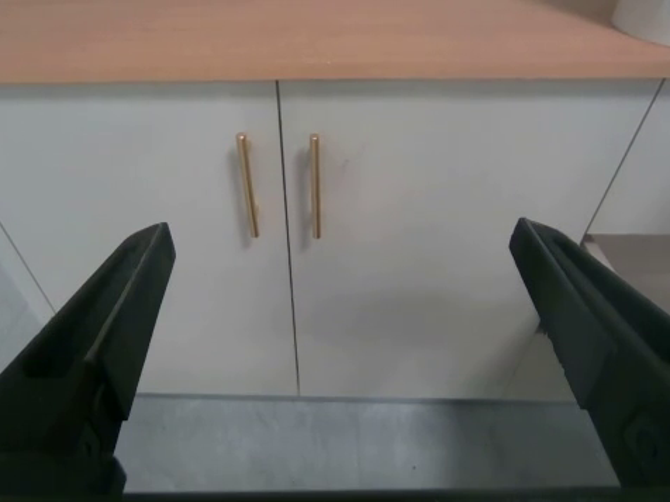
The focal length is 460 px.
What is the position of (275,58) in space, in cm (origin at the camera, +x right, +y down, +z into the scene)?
(-6.3, -20.0, 47.4)

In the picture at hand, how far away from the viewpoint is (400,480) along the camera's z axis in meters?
0.922

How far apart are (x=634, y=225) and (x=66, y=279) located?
2.689 ft

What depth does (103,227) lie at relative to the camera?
612mm

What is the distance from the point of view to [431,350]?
32.65 inches

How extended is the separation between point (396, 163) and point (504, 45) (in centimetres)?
17.7

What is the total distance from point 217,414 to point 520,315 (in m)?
0.683

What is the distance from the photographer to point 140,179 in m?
0.560

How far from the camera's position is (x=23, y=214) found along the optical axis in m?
0.594

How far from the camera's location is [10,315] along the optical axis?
2.244 ft

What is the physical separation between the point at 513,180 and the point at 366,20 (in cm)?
27.9

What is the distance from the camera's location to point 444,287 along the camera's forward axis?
2.328ft

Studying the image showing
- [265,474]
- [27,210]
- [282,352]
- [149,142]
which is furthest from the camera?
[265,474]

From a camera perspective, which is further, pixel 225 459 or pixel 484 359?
pixel 225 459

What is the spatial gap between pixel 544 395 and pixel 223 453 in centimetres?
66.6

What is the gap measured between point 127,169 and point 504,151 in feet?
1.488

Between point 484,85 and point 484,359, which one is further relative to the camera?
point 484,359

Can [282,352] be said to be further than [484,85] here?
Yes

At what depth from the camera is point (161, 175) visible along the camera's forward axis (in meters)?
0.557

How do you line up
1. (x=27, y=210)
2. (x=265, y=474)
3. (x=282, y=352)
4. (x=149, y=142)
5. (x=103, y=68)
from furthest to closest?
(x=265, y=474)
(x=282, y=352)
(x=27, y=210)
(x=149, y=142)
(x=103, y=68)

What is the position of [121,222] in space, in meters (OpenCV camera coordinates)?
(-0.291, -0.038, 0.607)

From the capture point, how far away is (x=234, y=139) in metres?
0.526

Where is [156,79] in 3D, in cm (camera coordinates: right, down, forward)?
(-18.4, -17.7, 46.2)
